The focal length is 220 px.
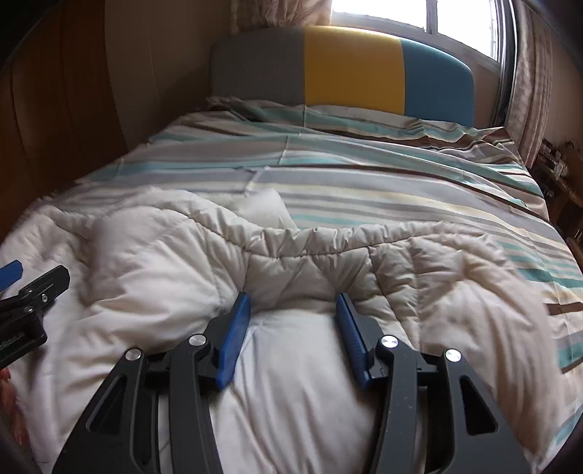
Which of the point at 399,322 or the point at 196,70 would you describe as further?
the point at 196,70

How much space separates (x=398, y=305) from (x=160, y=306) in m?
0.120

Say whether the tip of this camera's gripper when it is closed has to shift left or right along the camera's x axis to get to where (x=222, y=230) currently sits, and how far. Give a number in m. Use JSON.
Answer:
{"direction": "left", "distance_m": 0.042}

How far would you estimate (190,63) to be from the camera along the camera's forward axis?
825 millimetres

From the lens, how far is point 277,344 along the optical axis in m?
0.097

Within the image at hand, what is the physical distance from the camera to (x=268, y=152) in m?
0.419

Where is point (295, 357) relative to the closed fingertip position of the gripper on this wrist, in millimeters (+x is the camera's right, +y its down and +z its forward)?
(0, 12, -41)

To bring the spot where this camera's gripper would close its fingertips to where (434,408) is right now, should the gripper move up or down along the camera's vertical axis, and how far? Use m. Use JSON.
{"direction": "down", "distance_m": 0.018}

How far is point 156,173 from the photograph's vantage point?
30.5 centimetres

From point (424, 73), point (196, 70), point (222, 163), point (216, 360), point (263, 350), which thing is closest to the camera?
point (216, 360)

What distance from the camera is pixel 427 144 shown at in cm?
58.8

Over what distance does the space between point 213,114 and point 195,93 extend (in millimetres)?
614

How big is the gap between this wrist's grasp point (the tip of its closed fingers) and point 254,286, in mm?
26

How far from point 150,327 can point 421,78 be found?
38.86 inches

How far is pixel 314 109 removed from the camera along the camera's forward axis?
0.664m

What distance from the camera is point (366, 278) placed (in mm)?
123

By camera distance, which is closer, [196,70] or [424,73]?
[424,73]

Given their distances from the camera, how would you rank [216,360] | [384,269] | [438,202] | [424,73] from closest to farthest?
[216,360]
[384,269]
[438,202]
[424,73]

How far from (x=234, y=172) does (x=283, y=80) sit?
0.606 m

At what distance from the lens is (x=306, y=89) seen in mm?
660

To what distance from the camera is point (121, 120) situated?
1075mm

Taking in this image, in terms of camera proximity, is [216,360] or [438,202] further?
[438,202]

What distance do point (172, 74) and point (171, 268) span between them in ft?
4.570

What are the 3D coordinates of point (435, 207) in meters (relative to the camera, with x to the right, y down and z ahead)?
(0.169, -0.044, 0.227)

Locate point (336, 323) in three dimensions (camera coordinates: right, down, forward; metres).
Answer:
(0.022, 0.040, 0.108)

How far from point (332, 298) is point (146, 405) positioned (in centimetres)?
10.6

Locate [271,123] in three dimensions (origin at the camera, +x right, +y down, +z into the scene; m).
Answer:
(-0.069, -0.388, 0.651)
